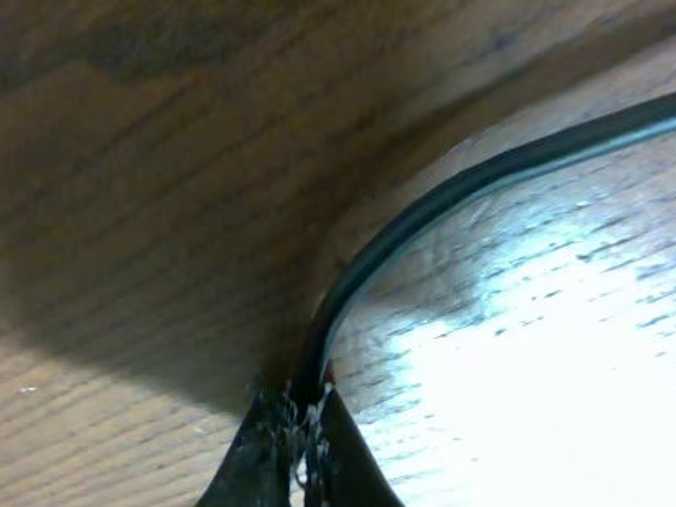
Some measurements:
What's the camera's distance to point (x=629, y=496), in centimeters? 10.4 cm.
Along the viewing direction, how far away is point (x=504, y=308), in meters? 0.087 m.
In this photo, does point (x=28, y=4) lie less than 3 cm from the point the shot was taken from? No.
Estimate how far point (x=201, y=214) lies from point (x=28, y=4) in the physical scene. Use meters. 0.037 m.
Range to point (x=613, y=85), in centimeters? 7.2 cm.
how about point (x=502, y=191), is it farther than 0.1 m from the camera No.
